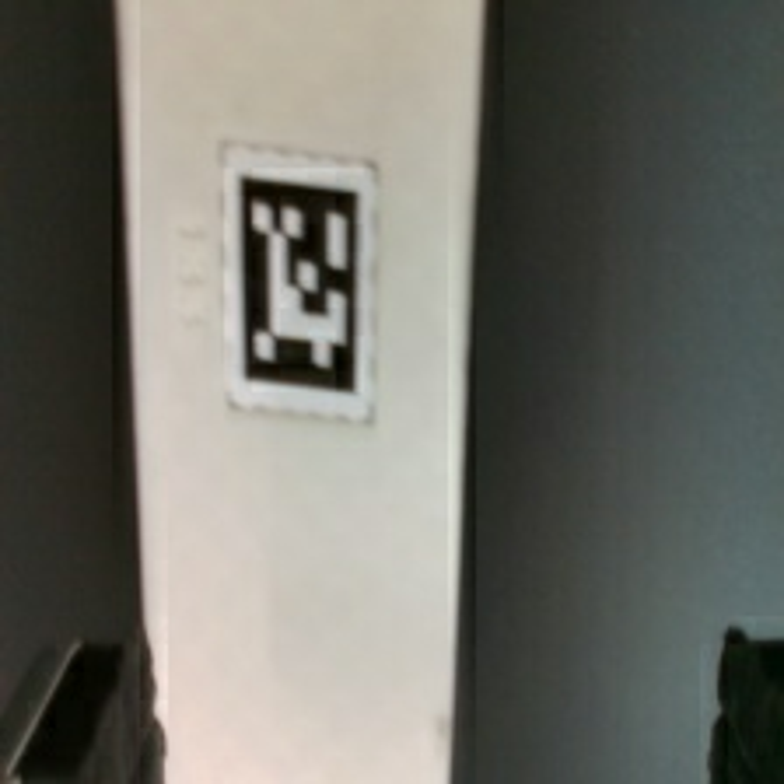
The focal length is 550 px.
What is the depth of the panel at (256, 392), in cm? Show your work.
True size ≈ 5.6 cm
Endpoints: (138, 392), (463, 392)
Size in the image = 463 - 138 = 325 px
Depth = focal length * true size / size in the image = 550 * 5.6 / 325 = 9.5 cm
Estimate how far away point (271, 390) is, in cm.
9.4
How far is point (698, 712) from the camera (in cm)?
13.9
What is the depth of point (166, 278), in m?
0.09
